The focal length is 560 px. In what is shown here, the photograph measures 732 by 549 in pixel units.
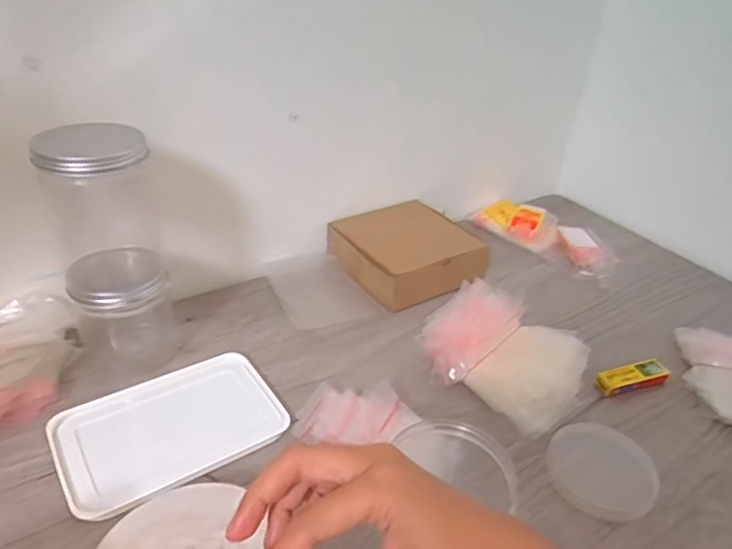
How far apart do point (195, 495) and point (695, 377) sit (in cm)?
55.9

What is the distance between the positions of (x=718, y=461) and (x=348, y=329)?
42.1 centimetres

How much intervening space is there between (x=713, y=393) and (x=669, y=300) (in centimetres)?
21.8

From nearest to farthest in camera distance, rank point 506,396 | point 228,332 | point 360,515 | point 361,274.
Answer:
1. point 360,515
2. point 506,396
3. point 228,332
4. point 361,274

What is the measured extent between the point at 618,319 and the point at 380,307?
0.35m

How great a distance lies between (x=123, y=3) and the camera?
522 mm

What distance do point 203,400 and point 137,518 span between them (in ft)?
0.53

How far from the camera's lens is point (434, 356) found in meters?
0.62

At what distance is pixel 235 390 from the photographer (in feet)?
1.92

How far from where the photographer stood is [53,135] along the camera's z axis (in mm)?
499

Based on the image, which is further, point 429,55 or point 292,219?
point 429,55

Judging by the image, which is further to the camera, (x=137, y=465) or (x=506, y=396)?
(x=506, y=396)

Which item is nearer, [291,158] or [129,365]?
[129,365]

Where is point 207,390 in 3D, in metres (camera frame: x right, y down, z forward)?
(-0.162, 0.118, 0.584)

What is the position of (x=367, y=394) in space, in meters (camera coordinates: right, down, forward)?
(0.002, 0.118, 0.554)

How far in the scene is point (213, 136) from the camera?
64.2cm

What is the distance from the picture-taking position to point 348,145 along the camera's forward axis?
0.85 m

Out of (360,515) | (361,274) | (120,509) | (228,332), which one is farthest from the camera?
(361,274)

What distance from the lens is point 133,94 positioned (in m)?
0.57

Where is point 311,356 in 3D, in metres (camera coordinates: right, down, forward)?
(-0.061, 0.093, 0.639)

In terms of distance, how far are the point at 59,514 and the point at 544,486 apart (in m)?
0.41

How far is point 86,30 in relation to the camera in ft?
1.70

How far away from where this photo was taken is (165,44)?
0.56m
